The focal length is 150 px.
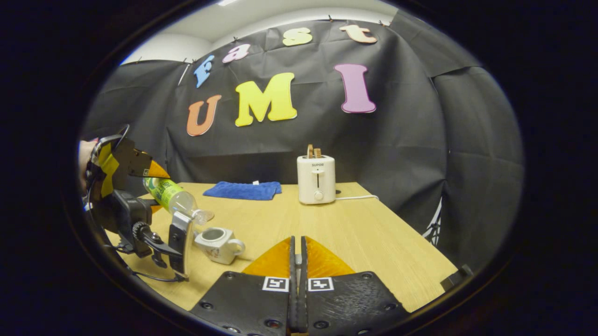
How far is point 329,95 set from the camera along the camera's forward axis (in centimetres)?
58.2

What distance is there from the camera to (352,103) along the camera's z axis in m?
0.55

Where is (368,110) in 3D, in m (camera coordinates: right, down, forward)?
(0.296, -0.302, 0.541)

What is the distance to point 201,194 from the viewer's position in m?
0.59

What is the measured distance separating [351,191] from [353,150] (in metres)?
0.21

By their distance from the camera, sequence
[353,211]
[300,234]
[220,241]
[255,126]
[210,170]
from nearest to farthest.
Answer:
[220,241] < [300,234] < [353,211] < [255,126] < [210,170]

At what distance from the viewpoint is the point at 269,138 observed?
700 mm

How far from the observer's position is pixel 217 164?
0.77 meters

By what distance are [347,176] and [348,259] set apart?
1.736 ft

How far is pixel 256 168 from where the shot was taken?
742mm

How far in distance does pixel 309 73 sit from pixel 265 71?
0.27m

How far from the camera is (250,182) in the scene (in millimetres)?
771

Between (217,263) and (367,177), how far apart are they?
67.9 cm

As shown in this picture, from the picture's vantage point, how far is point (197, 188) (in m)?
0.70

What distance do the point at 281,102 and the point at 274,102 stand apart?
36 millimetres

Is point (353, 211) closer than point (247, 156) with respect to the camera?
Yes

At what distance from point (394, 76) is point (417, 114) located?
24.5cm

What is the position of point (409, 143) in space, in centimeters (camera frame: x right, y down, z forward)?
(48.8, -14.9, 51.8)

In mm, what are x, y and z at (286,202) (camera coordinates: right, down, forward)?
(-50, 122, 514)

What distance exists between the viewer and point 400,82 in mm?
458

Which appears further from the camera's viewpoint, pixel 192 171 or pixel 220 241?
pixel 192 171

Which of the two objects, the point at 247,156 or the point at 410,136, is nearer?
the point at 410,136

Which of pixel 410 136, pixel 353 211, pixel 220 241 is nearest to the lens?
pixel 220 241
